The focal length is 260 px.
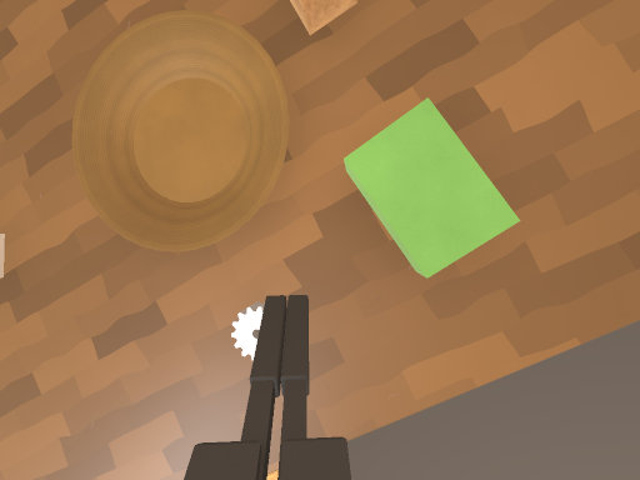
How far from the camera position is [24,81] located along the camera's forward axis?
0.22 meters

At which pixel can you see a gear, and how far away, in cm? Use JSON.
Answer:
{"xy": [248, 328], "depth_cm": 17.1}

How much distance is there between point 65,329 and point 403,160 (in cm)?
28.8

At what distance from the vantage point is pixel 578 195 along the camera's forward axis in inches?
6.12

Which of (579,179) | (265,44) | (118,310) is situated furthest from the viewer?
(118,310)

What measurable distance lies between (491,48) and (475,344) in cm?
18.6

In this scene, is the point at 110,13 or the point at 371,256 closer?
the point at 371,256

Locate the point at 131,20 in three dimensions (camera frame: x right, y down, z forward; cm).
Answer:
(-14.5, -16.9, 20.1)

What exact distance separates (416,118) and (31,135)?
11.90 inches

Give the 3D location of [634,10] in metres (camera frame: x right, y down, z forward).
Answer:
(0.182, -0.133, 0.150)

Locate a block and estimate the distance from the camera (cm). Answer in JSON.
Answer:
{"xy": [428, 190], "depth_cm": 14.1}

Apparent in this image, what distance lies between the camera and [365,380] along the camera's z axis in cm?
17.6

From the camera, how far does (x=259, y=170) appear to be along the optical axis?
172mm

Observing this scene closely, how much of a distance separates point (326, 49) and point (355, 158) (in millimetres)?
91

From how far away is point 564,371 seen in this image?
0.47 metres

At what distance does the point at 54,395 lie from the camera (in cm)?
21.5

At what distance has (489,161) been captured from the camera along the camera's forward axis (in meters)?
0.16

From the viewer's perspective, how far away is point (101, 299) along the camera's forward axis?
0.21 meters

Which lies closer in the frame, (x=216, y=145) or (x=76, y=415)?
(x=216, y=145)
